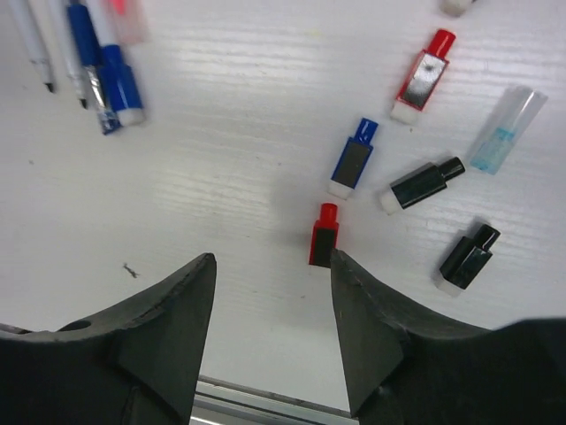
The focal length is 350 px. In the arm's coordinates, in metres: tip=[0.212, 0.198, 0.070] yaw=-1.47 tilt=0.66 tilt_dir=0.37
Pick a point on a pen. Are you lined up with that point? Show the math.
Pen: pixel (24, 17)
Where the gripper would land if lowered vertically: (294, 227)
Offset right in the picture ≈ -0.149 m
Offset up in the picture ≈ 0.117 m
Picture right, in the arm's axes = (cos(yaw), sin(yaw)) = (cos(-1.47), sin(-1.47)) = (0.101, -0.995)
Picture up, in the arm's axes = (-sin(yaw), cos(yaw)) = (0.995, 0.101)
Move = offset right × picture right + offset up × picture up = -0.149 × (0.101, -0.995) + 0.117 × (0.995, 0.101) = (0.101, 0.160) m
New position = tip + move = (0.212, 0.198) + (0.101, 0.160) = (0.313, 0.358) m
Length of the move = √(0.101² + 0.160²) = 0.189 m
Lined up (within 0.02 m)? 0.189 ≥ 0.02, so no
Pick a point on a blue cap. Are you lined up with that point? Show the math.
Blue cap: pixel (366, 130)
Where the gripper would land if lowered vertically: (294, 227)
Offset right in the picture ≈ 0.037 m
Offset up in the picture ≈ 0.052 m
Picture right, in the arm's axes = (cos(yaw), sin(yaw)) = (cos(-1.47), sin(-1.47)) = (0.101, -0.995)
Picture up, in the arm's axes = (-sin(yaw), cos(yaw)) = (0.995, 0.101)
Move = offset right × picture right + offset up × picture up = 0.037 × (0.101, -0.995) + 0.052 × (0.995, 0.101) = (0.055, -0.032) m
New position = tip + move = (0.212, 0.198) + (0.055, -0.032) = (0.267, 0.166) m
Length of the move = √(0.055² + (-0.032)²) = 0.064 m
Lined up (within 0.02 m)? 0.064 ≥ 0.02, so no
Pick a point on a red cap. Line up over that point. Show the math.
Red cap: pixel (443, 40)
Where the gripper would land if lowered vertically: (294, 227)
Offset right in the picture ≈ 0.069 m
Offset up in the picture ≈ 0.090 m
Picture right, in the arm's axes = (cos(yaw), sin(yaw)) = (cos(-1.47), sin(-1.47)) = (0.101, -0.995)
Picture up, in the arm's axes = (-sin(yaw), cos(yaw)) = (0.995, 0.101)
Move = offset right × picture right + offset up × picture up = 0.069 × (0.101, -0.995) + 0.090 × (0.995, 0.101) = (0.097, -0.060) m
New position = tip + move = (0.212, 0.198) + (0.097, -0.060) = (0.309, 0.138) m
Length of the move = √(0.097² + (-0.060)²) = 0.114 m
Lined up already (within 0.02 m)? 0.114 ≥ 0.02, so no
